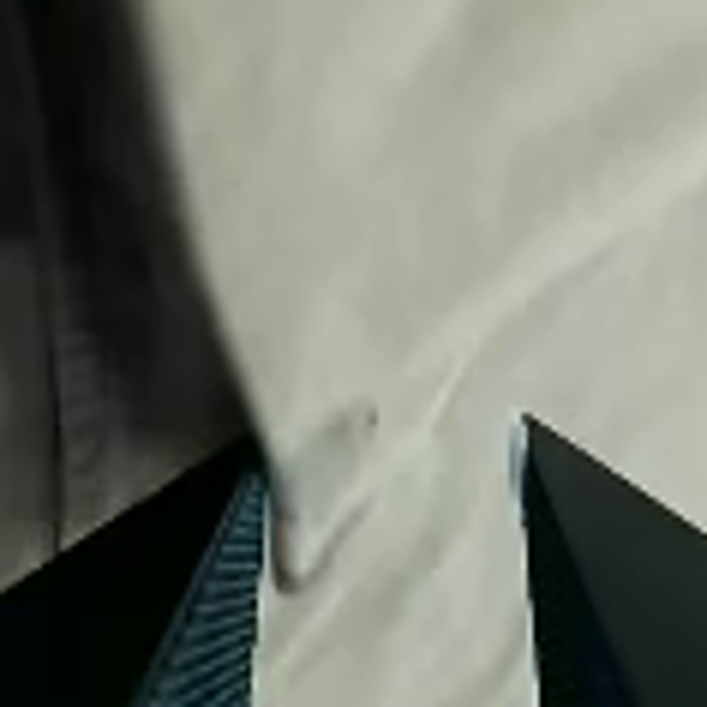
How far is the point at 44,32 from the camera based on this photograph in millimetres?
166

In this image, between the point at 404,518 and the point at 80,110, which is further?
the point at 404,518

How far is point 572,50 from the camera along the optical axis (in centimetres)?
24.2

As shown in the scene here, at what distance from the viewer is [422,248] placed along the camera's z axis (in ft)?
0.771

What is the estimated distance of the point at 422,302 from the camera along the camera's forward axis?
242 mm

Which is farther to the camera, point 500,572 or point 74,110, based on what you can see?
point 500,572

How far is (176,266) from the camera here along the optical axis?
197 millimetres

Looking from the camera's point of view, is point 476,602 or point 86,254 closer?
point 86,254

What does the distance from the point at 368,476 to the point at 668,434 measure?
106 mm

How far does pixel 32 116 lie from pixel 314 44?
0.045 meters

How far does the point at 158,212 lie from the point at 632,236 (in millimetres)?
123

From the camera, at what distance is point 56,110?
17.2cm

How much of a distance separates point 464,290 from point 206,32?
0.082 m

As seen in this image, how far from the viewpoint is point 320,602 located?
0.848 ft

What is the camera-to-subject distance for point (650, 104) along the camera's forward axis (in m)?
0.267

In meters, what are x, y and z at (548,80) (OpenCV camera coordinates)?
(0.033, -0.046, 0.240)

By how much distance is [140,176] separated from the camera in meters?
0.186

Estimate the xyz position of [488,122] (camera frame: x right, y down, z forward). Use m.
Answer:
(0.022, -0.038, 0.234)

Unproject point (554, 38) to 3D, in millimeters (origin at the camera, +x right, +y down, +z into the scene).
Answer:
(33, -52, 237)

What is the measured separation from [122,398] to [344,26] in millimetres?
60
